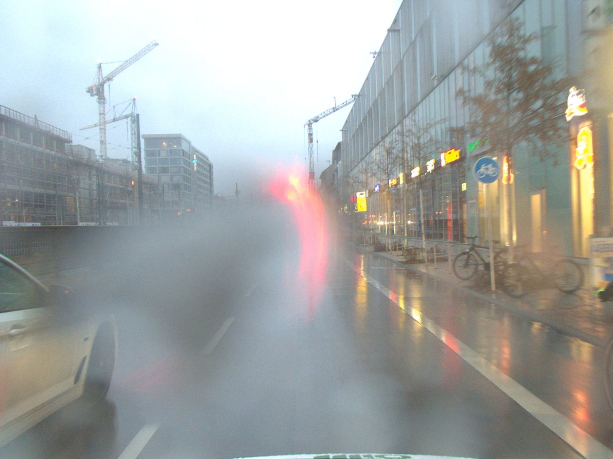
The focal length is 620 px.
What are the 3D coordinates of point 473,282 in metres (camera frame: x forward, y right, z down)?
(15.08, 4.11, 1.25)

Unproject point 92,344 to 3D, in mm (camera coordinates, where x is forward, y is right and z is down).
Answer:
(5109, -1740, 892)

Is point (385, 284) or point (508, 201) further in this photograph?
point (385, 284)

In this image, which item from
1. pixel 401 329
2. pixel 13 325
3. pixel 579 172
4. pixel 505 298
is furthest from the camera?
pixel 401 329

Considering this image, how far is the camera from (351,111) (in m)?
41.8

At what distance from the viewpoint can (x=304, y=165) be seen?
42378mm

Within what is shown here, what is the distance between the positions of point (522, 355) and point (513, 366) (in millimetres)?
401

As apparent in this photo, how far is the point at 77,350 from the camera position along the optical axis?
15.9 feet

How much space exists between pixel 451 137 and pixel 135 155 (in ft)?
126

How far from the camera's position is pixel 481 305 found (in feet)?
45.3

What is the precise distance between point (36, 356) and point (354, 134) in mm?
38881

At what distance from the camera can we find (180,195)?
2516 inches

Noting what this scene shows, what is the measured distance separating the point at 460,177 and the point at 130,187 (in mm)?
34458

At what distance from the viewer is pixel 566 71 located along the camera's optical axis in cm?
911

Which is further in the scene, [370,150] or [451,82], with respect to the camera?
[370,150]

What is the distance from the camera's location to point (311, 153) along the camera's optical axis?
139ft

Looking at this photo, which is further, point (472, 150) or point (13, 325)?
point (472, 150)

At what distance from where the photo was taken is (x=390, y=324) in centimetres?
4201

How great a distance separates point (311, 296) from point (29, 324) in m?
38.4

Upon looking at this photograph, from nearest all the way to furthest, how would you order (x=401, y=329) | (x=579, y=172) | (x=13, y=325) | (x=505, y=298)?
1. (x=13, y=325)
2. (x=579, y=172)
3. (x=505, y=298)
4. (x=401, y=329)

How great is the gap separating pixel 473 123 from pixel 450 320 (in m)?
4.26

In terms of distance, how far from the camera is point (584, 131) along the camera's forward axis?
28.3 feet

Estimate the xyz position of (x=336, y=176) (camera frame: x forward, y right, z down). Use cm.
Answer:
(4244, 204, -349)
